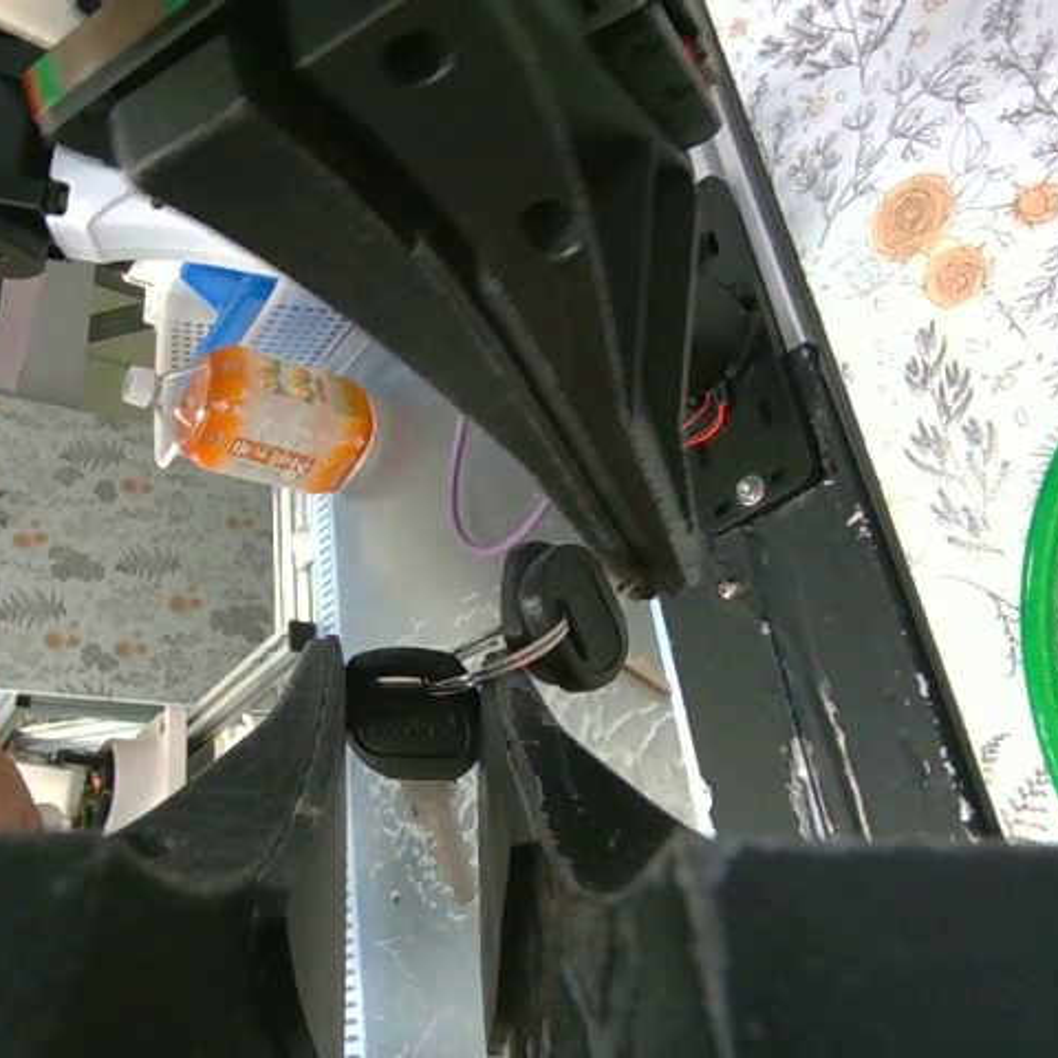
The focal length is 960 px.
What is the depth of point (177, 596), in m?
2.221
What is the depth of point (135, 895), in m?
0.041
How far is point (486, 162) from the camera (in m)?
0.120
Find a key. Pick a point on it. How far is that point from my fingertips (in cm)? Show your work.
Where the fingertips would meet: at (422, 657), depth: about 14.9 cm
Key: at (558, 589), depth: about 15.2 cm
Forward = object depth - fingertip depth = 15.2 - 14.9 = 0.3 cm
Right of the fingertips: about 2.2 cm
Down from the fingertips: about -1.0 cm
Straight-line distance = sqrt(forward^2 + right^2 + down^2) = sqrt(0.3^2 + 2.2^2 + (-1.0)^2) = 2.4 cm
